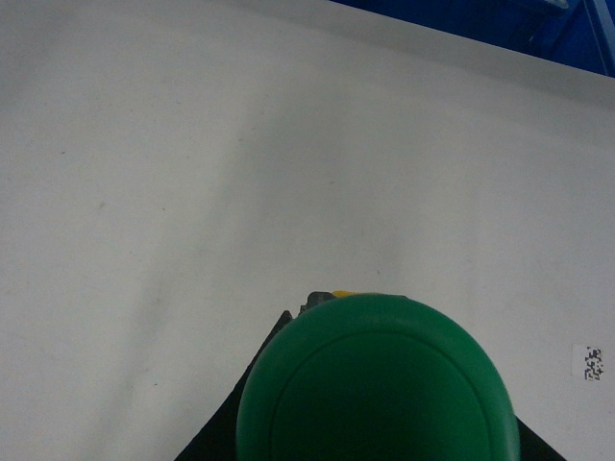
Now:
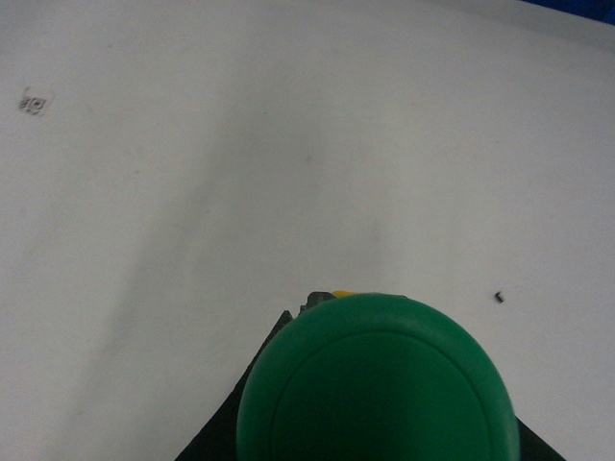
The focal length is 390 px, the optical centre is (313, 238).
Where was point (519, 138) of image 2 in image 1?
[375, 171]
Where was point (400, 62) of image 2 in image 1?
[253, 85]
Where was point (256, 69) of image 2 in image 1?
[80, 95]
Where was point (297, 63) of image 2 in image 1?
[131, 87]
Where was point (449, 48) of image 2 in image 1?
[315, 67]
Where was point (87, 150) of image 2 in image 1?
out of view
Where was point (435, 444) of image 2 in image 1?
on the gripper
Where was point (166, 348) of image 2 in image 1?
out of view
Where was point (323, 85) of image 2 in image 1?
[155, 113]
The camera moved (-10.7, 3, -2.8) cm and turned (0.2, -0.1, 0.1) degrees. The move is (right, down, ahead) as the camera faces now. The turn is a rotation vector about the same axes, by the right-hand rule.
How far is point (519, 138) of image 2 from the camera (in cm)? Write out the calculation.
Same point in image 1: (375, 171)
Lens distortion: small
With the camera's turn undone = (375, 171) rotated by (-0.2, 0.1, -0.1) degrees = (376, 172)
Parallax in x = 376 - 519 = -143 px
Pixels from centre = 376 - 313 = 63 px
Depth = (focal length × move right - pixels from centre × move ahead) / parallax = (390 × (-10.7) - 63 × (-2.8)) / (-143) = (-4173 - (-176.4)) / (-143) = -3996.6 / (-143) = 27.9 cm
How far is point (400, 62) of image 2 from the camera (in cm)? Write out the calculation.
Same point in image 1: (253, 85)
Lens distortion: small
With the camera's turn undone = (253, 85) rotated by (-0.2, 0.1, -0.1) degrees = (254, 87)
Parallax in x = 254 - 400 = -146 px
Pixels from centre = 254 - 313 = -59 px
Depth = (focal length × move right - pixels from centre × move ahead) / parallax = (390 × (-10.7) - (-59) × (-2.8)) / (-146) = (-4173 - 165.2) / (-146) = -4338.2 / (-146) = 29.7 cm
